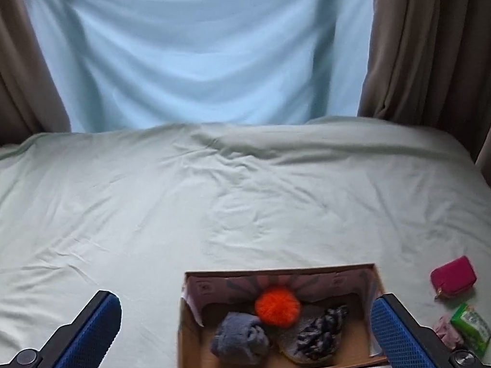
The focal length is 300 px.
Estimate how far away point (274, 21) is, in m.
0.84
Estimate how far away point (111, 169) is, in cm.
77.9
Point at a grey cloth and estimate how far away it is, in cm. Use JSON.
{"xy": [240, 340], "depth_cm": 40.1}
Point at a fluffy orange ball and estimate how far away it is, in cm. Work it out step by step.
Pixel: (277, 305)
Opposite edges: (264, 322), (292, 293)
Size in pixels = √((292 − 264)² + (322 − 293)²) = 40 px
Physical size ≈ 6.4 cm
Distance = focal length × physical size / size in pixels = 300 × 6.4 / 40 = 48.0 cm
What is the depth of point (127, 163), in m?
0.79
